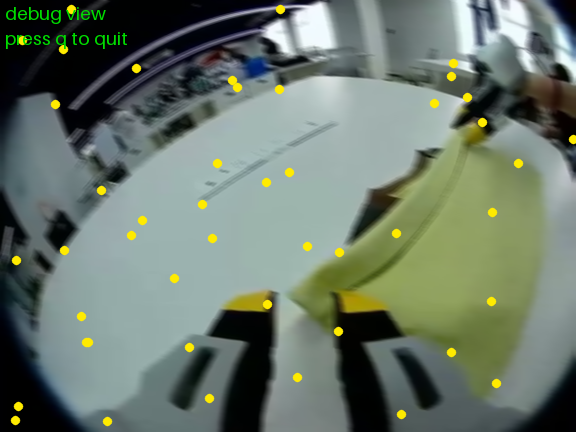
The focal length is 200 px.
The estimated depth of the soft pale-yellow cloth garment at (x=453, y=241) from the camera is 12.5 centimetres.
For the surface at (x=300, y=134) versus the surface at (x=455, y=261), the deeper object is the surface at (x=300, y=134).
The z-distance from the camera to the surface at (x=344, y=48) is 189.3 centimetres.
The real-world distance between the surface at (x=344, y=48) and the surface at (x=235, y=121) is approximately 249.5 centimetres.
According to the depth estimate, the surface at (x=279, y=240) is 20.1 centimetres from the camera.
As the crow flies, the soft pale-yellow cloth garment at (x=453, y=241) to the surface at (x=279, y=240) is 16.5 centimetres.
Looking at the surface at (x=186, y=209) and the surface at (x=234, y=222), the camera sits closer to the surface at (x=234, y=222).
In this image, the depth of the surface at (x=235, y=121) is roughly 57.5 centimetres.
